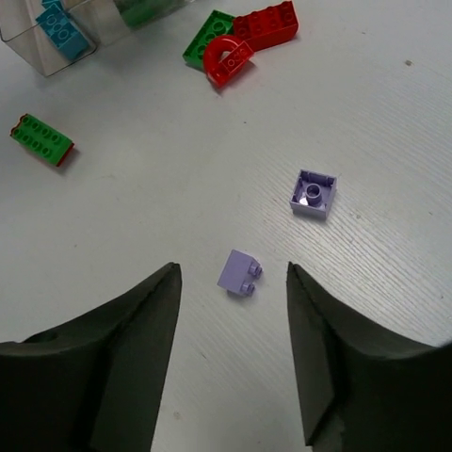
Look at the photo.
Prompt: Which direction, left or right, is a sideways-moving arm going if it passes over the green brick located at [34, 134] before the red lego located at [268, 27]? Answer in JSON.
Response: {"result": "right"}

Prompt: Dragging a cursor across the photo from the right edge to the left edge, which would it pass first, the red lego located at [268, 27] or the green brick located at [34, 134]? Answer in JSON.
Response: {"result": "the red lego"}

